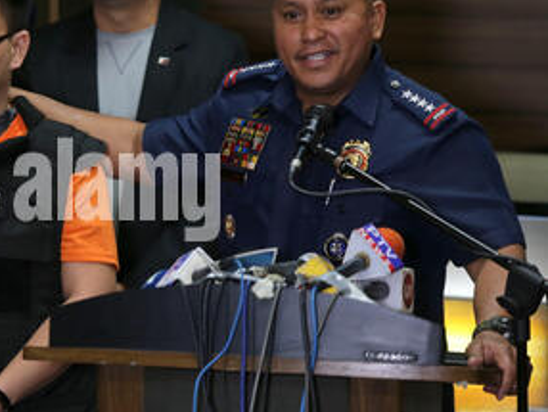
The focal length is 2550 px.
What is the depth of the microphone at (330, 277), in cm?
403.9
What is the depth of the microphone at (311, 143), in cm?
418.7
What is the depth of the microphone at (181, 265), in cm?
425.8
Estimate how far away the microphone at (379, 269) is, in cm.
416.4
